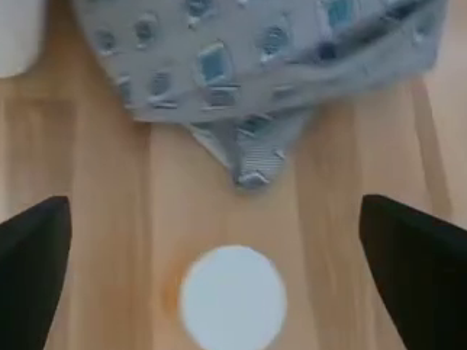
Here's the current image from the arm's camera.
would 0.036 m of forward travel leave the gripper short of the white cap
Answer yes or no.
yes
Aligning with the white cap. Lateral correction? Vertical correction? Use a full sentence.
Pointing the fingers straight at the white cap calls for a shift of 0.012 m right and 0.086 m down.
